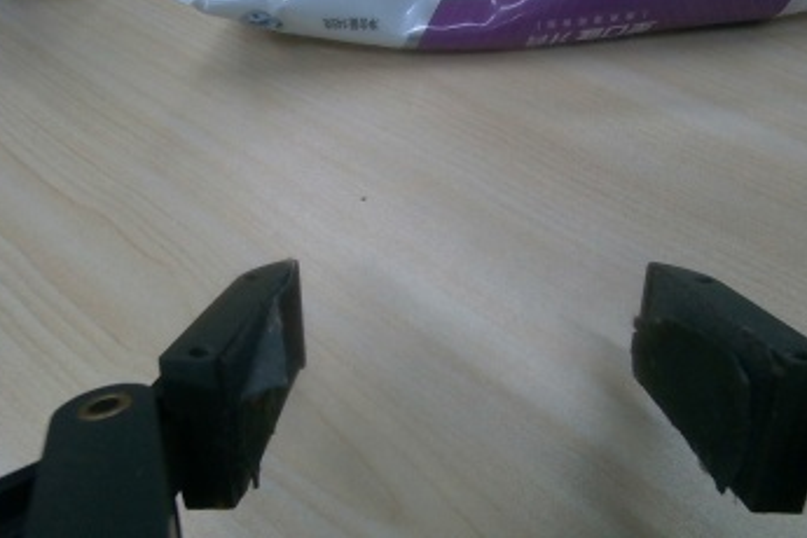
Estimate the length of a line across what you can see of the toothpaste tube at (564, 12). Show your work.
True size ≈ 17.6 cm
Opposite edges: (204, 12), (794, 12)
Apparent size = 794 - 204 = 590 px
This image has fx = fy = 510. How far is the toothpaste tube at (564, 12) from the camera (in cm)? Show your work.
Depth = focal length · true size / apparent size = 510 · 17.6 / 590 = 15.2 cm
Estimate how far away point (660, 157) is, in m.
0.14
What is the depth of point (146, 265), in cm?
14.5
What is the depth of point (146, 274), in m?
0.14
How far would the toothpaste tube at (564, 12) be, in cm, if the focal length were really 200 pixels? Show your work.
Depth = focal length · true size / apparent size = 200 · 17.6 / 590 = 6.0 cm
